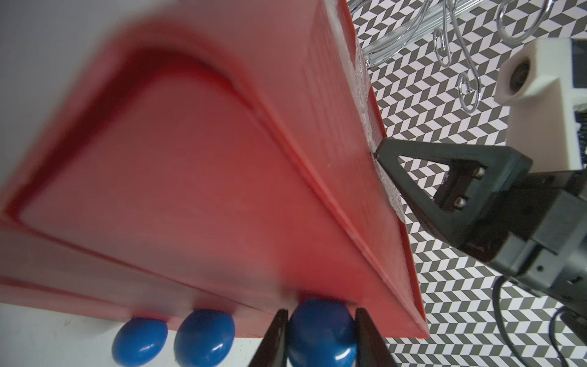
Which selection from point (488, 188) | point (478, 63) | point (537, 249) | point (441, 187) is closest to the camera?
point (537, 249)

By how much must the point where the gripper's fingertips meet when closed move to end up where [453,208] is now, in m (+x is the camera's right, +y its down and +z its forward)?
(0.095, -0.042, 0.040)

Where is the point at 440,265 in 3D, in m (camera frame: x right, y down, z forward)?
(0.326, 0.163, 0.505)

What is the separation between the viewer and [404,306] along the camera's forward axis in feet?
0.34

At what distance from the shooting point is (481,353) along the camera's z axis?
474 mm

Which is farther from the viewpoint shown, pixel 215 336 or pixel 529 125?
pixel 529 125

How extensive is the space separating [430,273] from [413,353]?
0.722 ft

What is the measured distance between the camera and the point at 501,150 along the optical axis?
12.3 cm

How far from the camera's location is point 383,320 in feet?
0.40

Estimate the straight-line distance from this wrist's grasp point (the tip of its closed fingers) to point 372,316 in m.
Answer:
0.04

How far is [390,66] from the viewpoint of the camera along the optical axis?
567 millimetres

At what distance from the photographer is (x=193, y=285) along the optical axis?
0.09 metres

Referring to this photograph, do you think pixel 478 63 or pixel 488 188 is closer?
pixel 488 188

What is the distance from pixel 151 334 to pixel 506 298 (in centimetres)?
63.9

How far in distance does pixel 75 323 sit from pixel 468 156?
0.959 ft

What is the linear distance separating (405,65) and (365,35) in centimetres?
13.5

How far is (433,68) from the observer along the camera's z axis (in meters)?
0.52

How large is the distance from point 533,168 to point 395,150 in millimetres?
85

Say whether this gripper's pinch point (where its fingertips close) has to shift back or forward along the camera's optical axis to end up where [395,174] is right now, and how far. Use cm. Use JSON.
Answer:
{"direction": "forward", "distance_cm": 5.0}

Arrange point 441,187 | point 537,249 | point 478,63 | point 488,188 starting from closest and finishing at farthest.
point 537,249, point 488,188, point 441,187, point 478,63

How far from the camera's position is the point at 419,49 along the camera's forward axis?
0.54 metres

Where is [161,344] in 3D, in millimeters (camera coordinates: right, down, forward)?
(-105, 101, 147)

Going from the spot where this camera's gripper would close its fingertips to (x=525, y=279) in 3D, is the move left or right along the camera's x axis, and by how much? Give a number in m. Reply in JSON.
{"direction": "right", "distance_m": 0.111}

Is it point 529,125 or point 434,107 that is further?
point 434,107

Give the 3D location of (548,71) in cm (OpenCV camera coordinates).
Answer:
(14.7, -7.1, 12.5)

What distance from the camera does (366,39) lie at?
0.56m

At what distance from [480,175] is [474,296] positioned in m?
0.50
